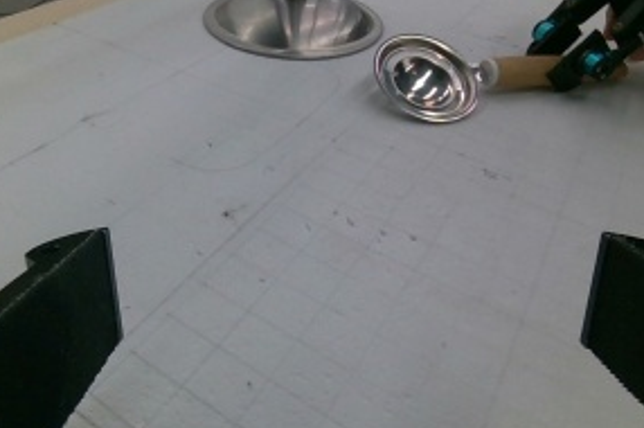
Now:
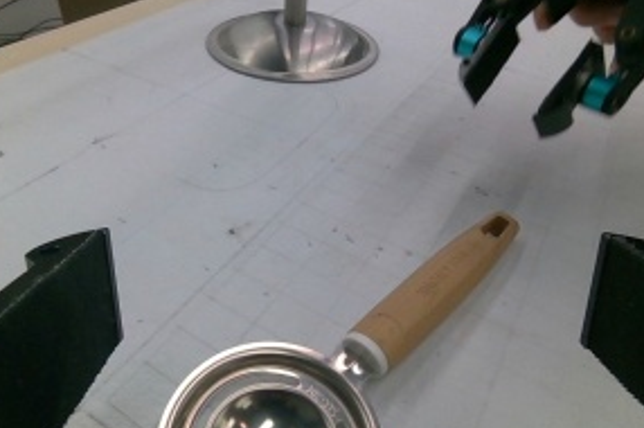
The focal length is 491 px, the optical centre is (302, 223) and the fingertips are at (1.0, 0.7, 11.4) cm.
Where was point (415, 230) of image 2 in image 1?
[420, 214]
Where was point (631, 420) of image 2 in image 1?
out of view
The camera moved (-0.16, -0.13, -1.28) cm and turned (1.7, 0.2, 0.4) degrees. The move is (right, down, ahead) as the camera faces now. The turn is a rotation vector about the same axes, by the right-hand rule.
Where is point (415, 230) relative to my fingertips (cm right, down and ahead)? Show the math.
Same point in image 1: (420, 214)
Lens distortion: small
Corrected for the turn = (420, 214) rotated by (-1.7, -0.2, -0.4) degrees = (418, 228)
Parallax in x = 418 - 415 = 3 px, too small to triangulate
Estimated depth ≈ 25.6 cm
Right of the camera = (x - centre x) * depth / focal length = (415 - 302) * 25.6 / 491 = 5.9 cm
Down from the camera = (y - centre y) * depth / focal length = (230 - 223) * 25.6 / 491 = 0.4 cm
Offset = (right, down, depth) - fingertips = (5.9, 0.4, 25.6) - (1.0, 0.7, 11.4) = (4.9, -0.3, 14.2) cm
Would closing now pinch that exact spot? no
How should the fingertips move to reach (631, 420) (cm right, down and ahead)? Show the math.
Same point in image 1: out of view, so can't triangulate
Estimated depth ≈ 18.4 cm
Right of the camera ≈ 12.5 cm
Down from the camera ≈ 7.5 cm
Offset = (right, down, depth) - fingertips = (12.5, 7.5, 18.4) - (1.0, 0.7, 11.4) = (11.5, 6.8, 7.0) cm
Would closing now pinch that exact spot? no
